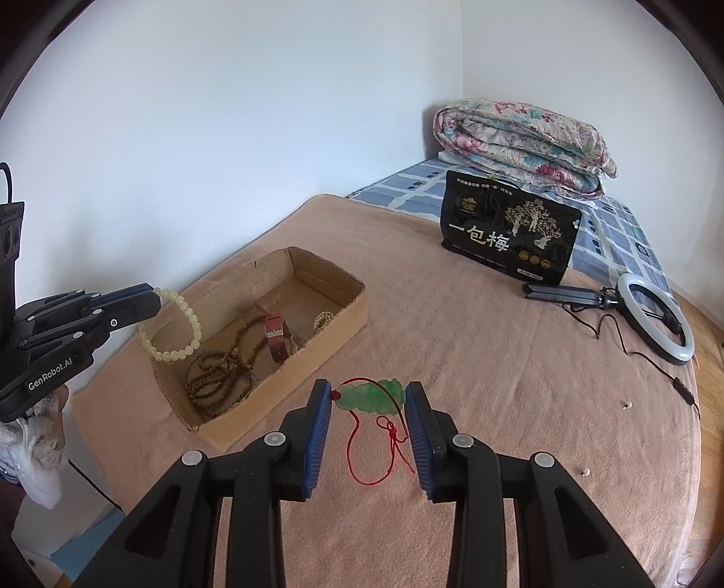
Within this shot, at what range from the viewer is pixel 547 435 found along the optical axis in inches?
9.40

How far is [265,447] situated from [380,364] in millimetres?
257

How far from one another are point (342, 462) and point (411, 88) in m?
1.109

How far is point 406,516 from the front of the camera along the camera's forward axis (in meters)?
0.202

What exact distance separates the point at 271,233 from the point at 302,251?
0.717ft

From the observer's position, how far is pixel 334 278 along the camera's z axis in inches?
14.77

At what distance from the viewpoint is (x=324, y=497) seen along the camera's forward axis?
220mm

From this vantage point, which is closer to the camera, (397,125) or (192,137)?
(192,137)

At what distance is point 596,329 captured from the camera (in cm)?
33.7

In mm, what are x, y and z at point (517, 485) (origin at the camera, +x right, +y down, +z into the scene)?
(46, 51, 63)

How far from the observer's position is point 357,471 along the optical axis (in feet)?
0.780

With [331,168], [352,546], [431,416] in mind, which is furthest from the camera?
[331,168]

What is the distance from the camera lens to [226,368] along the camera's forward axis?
31.5 centimetres

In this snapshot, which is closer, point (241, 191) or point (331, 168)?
point (241, 191)

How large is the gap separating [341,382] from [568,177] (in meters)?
1.068

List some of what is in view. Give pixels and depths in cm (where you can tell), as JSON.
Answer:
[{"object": "red cord", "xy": [362, 452]}, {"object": "red watch", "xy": [277, 341], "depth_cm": 29.2}, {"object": "small pearl bracelet", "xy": [324, 319]}, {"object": "box", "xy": [348, 311], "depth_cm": 31.0}, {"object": "green jade pendant", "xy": [369, 396], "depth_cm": 12.1}]

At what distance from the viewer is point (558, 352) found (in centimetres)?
31.8

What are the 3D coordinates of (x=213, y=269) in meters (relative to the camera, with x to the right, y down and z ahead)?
(-0.293, -0.087, 0.482)
